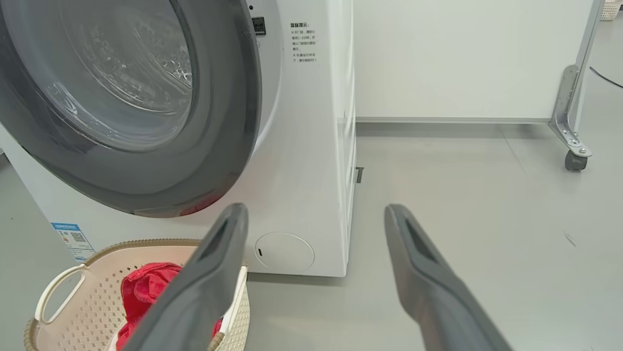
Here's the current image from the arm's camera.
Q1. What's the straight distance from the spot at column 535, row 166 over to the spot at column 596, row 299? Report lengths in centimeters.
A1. Looks like 45.3 cm.

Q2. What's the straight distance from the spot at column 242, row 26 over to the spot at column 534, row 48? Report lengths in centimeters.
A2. Looks like 86.4 cm.

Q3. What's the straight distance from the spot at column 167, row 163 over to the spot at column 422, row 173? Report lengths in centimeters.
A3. Looks like 70.2 cm.

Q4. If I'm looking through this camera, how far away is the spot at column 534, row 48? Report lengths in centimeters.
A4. Maybe 92.2 cm.

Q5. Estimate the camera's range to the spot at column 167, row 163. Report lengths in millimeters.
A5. Estimated at 495 mm.

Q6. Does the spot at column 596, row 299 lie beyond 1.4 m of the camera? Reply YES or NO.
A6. NO

